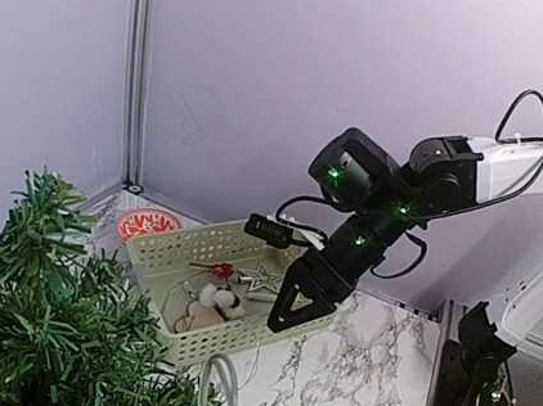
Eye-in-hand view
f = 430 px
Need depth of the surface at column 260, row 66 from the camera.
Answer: Roughly 29.6 in.
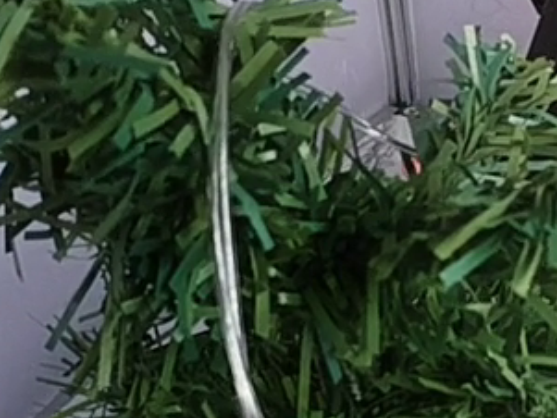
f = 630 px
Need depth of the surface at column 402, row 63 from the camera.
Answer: Roughly 35.3 in.
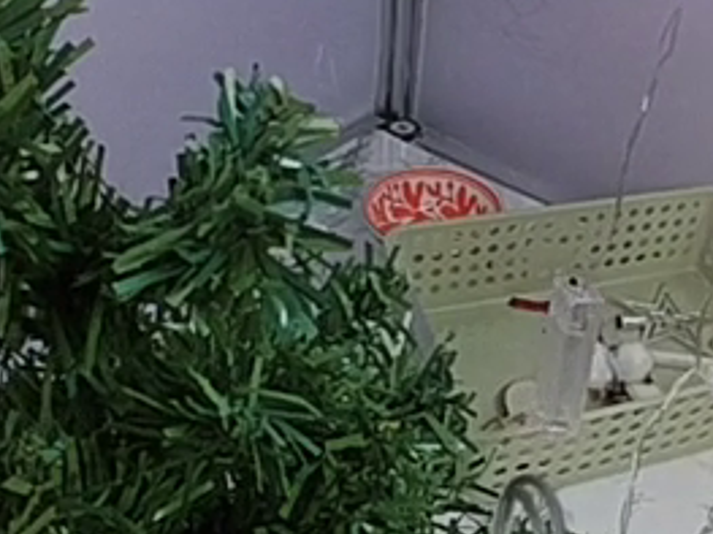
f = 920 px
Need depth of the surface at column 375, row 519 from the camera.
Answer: Roughly 6.8 in.
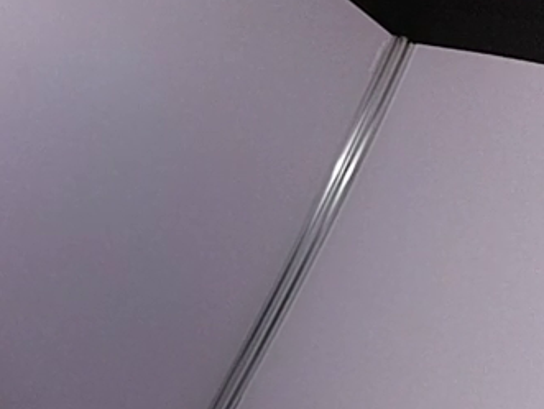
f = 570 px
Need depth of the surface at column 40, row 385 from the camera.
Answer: Roughly 29.8 in.
